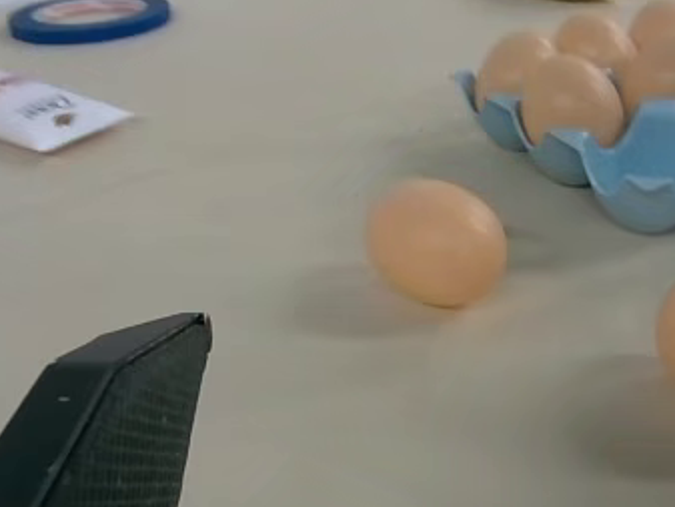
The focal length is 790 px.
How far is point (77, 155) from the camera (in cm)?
36.9
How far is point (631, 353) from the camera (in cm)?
23.2
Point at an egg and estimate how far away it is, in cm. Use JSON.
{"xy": [571, 93], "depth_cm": 30.8}
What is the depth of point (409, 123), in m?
0.40
